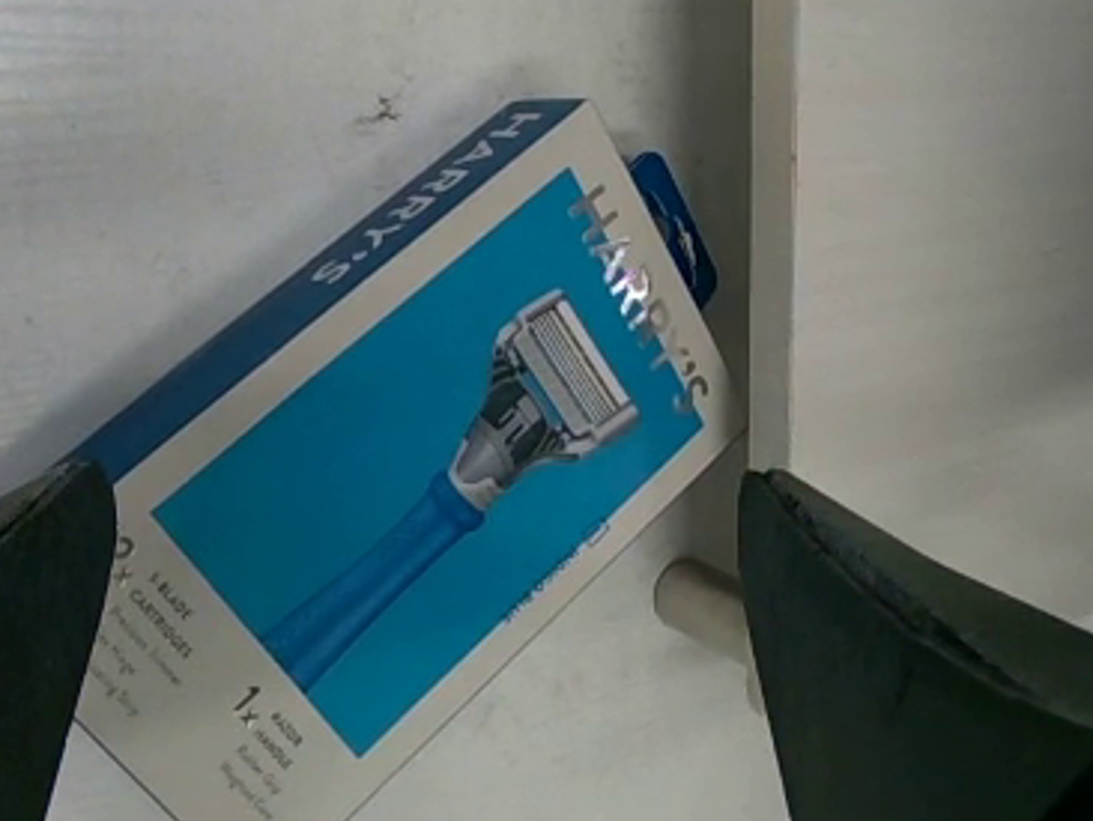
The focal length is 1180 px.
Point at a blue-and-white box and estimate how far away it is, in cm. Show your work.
Pixel: (377, 482)
Endpoints: (104, 741), (646, 211)
Span in pixels = √((646 - 104)² + (741 - 211)²) = 758 px
Actual span ≈ 18.5 cm
Distance = focal length × actual span / span in pixels = 1180 × 18.5 / 758 = 28.8 cm
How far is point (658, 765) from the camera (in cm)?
39.7
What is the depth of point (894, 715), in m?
0.096
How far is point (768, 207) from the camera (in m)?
0.304
